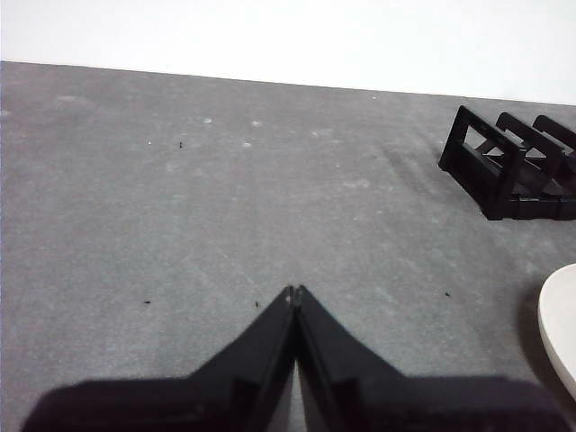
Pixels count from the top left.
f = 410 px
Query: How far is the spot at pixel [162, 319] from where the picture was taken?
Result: 0.262m
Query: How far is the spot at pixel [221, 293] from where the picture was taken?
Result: 0.287m
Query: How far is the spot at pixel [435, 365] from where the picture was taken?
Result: 0.261m
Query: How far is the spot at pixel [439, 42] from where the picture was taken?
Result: 0.728m
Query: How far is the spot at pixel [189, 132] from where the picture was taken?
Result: 0.502m
